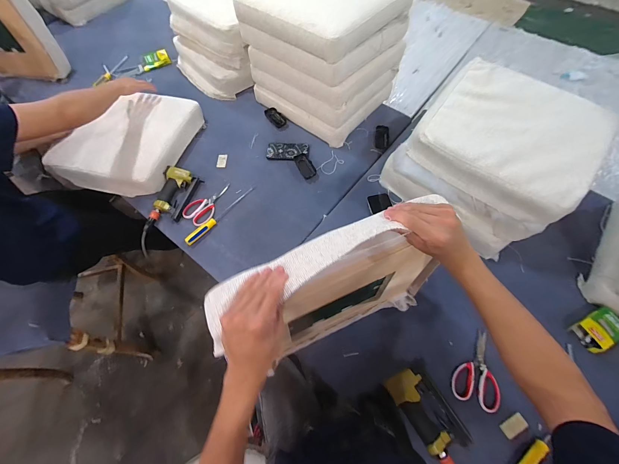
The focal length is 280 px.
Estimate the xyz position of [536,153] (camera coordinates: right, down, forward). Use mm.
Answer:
(606, -211, 740)

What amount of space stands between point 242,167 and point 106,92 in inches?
18.85

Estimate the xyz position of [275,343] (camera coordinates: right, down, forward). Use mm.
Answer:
(-43, 140, 349)

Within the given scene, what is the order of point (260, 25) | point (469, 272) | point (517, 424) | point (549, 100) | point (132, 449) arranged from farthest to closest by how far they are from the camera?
1. point (132, 449)
2. point (260, 25)
3. point (549, 100)
4. point (517, 424)
5. point (469, 272)

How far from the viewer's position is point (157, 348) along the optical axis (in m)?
1.510

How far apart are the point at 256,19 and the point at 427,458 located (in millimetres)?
1311

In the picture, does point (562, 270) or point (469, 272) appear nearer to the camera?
point (469, 272)

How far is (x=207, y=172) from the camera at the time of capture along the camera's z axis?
3.450ft

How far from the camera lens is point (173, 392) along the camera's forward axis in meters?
1.440

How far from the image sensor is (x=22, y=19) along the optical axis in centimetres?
116.3

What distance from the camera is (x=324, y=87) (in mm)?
953

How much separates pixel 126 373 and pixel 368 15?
1.897m

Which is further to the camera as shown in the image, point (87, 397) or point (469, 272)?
point (87, 397)

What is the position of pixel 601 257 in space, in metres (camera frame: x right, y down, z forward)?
(0.895, 0.077, 0.849)

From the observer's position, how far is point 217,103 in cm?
125.2

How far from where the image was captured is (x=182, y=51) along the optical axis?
4.533ft

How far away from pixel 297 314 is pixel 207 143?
0.920 meters

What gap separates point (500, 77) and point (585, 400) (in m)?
0.925

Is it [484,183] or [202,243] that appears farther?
[202,243]

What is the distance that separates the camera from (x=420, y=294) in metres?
0.789

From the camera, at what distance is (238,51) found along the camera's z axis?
115.8 cm

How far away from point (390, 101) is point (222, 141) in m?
0.920

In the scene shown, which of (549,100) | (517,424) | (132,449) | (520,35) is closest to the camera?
(517,424)
